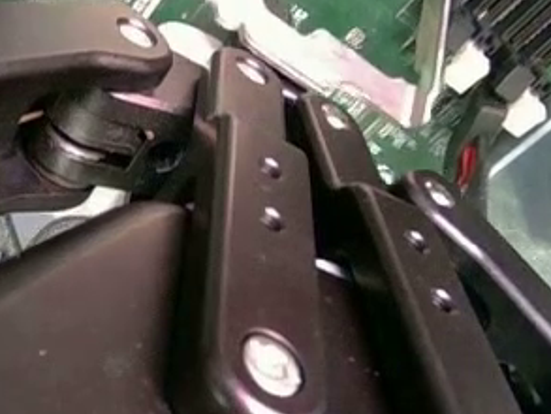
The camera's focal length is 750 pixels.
Can you tell if the point at (128, 290) is closer to the camera than the point at (309, 123)? True or false? Answer: true
how far away is the point at (128, 162) from the camera in this shot
Measure in centimeters. Answer: The camera is 10.8 cm from the point at (128, 162).
Identify the one closer to the camera: the point at (531, 110) or the point at (350, 270). Answer: The nearer one is the point at (350, 270).
need distance the point at (128, 290) to the point at (531, 110)
Measure in centimeters. Answer: My estimate is 14.2 cm.
I'd like the distance from the camera to the point at (527, 328). Measure in centimeters. Answer: Somewhere near 10.2 cm.
Depth of the point at (205, 196) from the viewer, in centimeters? Answer: About 8.4 cm from the camera.
